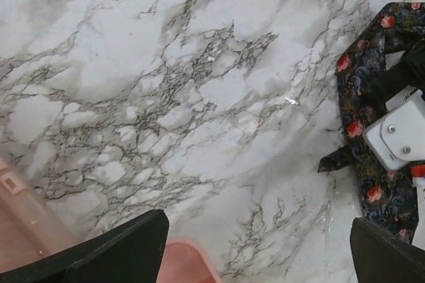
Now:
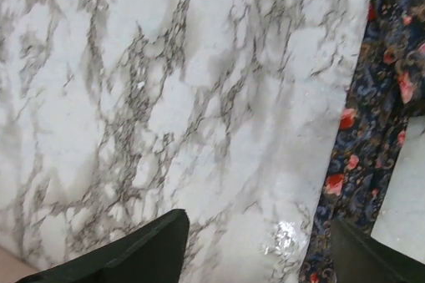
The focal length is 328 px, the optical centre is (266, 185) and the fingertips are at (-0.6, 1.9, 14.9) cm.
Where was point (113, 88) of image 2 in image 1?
[187, 45]
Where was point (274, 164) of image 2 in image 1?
[276, 167]
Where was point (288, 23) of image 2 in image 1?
[326, 93]
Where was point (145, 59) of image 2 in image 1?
[225, 46]
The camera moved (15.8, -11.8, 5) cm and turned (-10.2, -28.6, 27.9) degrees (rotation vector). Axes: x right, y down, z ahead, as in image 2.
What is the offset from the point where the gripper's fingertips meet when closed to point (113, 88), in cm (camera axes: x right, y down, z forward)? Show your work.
Same point in image 1: (187, 45)
Lens distortion: small
Without the rotation = (187, 45) rotated by (10.2, 28.6, -27.9) degrees = (274, -3)
Shift in x = 274 - 113 = 161 px
Pixels from centre = 274 - 266 = 8 px
Depth = (focal length · move right - pixels from centre · move ahead) / shift = (328 · 15.8 - 8 · 5) / 161 = (5182.4 - 40) / 161 = 5142.4 / 161 = 31.9 cm
Right of the camera = (x - centre x) · depth / focal length = (113 - 266) · 31.9 / 328 = -14.9 cm
Down from the camera = (y - centre y) · depth / focal length = (88 - 185) · 31.9 / 328 = -9.4 cm
Offset = (right, down, depth) - fingertips = (-14.9, -9.4, 31.9) - (-0.6, 1.9, 14.9) = (-14.3, -11.3, 17.0) cm
Between the fingers? no
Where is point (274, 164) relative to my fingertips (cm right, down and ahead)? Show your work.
Same point in image 1: (276, 167)
Lens distortion: small
Without the rotation = (276, 167) rotated by (10.2, 28.6, -27.9) degrees = (425, 54)
Shift in x = 425 - 274 = 151 px
Pixels from centre = 425 - 266 = 159 px
Depth = (focal length · move right - pixels from centre · move ahead) / shift = (328 · 15.8 - 159 · 5) / 151 = (5182.4 - 795) / 151 = 4387.4 / 151 = 29.1 cm
Right of the camera = (x - centre x) · depth / focal length = (274 - 266) · 29.1 / 328 = 0.7 cm
Down from the camera = (y - centre y) · depth / focal length = (164 - 185) · 29.1 / 328 = -1.9 cm
Offset = (right, down, depth) - fingertips = (0.7, -1.9, 29.1) - (-0.6, 1.9, 14.9) = (1.3, -3.8, 14.2) cm
Between the fingers? no
